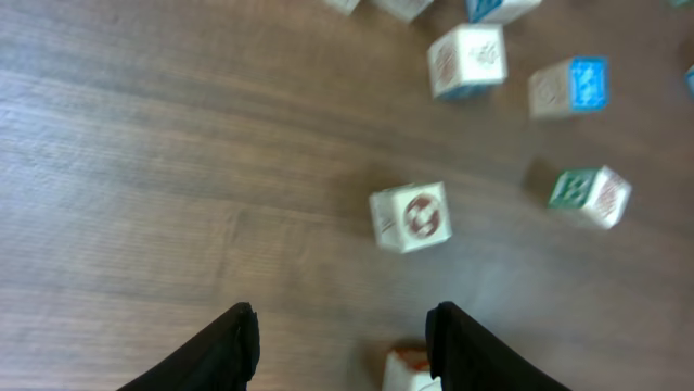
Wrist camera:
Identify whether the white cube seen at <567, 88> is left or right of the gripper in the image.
right
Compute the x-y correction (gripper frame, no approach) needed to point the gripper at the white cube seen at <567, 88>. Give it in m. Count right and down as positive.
[0.136, -0.037]
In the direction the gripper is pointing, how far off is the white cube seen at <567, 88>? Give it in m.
0.152
